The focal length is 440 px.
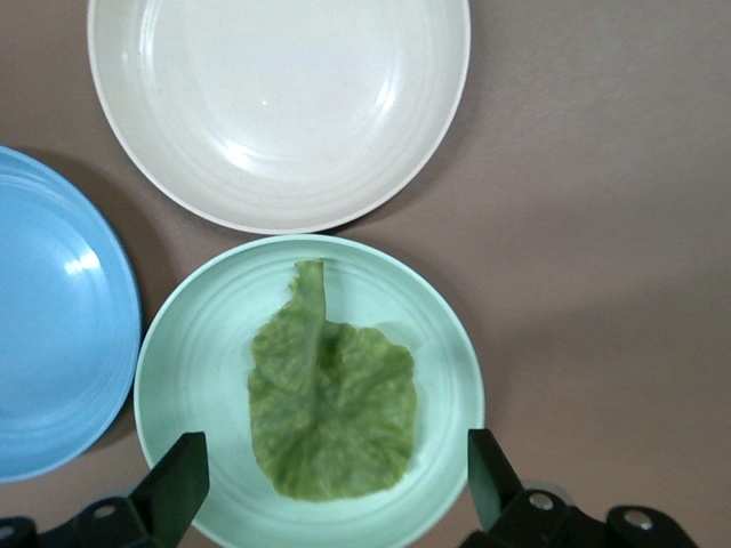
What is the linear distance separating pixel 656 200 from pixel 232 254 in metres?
0.24

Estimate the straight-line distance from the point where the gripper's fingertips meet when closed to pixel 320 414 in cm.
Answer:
9.9

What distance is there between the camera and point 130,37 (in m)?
0.24

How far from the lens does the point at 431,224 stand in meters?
0.26

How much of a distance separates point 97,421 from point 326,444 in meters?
0.14

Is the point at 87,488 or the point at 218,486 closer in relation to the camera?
the point at 218,486

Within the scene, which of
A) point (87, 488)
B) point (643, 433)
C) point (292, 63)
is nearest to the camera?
point (292, 63)

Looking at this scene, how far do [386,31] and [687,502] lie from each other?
33.3cm

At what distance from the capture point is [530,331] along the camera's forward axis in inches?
10.34

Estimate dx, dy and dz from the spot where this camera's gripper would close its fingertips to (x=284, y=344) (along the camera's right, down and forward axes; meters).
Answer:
(-0.035, -0.022, 0.081)

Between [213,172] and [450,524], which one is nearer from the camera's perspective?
[213,172]

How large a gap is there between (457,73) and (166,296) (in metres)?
0.21

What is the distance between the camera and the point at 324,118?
247 mm

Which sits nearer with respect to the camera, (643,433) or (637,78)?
(637,78)

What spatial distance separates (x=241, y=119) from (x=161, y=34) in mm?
62

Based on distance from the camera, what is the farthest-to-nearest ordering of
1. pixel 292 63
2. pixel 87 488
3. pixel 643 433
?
pixel 87 488 → pixel 643 433 → pixel 292 63

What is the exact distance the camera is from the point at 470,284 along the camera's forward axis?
261 mm

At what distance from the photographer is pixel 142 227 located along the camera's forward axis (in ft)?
0.87

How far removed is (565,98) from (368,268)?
14.7 centimetres

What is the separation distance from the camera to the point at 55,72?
0.843 ft

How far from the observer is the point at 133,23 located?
0.777ft

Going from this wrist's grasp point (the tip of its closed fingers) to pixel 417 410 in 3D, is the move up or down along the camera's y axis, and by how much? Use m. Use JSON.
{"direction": "down", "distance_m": 0.021}

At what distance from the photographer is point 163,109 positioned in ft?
0.80

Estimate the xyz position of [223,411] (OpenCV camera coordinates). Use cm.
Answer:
(-9.0, 8.4, 27.2)

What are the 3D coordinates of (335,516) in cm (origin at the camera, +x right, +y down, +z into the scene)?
(-2.0, 14.8, 26.9)

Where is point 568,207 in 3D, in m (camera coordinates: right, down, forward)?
(0.115, -0.040, 0.254)

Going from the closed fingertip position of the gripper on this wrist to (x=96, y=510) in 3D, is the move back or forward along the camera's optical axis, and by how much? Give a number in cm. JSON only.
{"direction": "back", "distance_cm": 6.2}
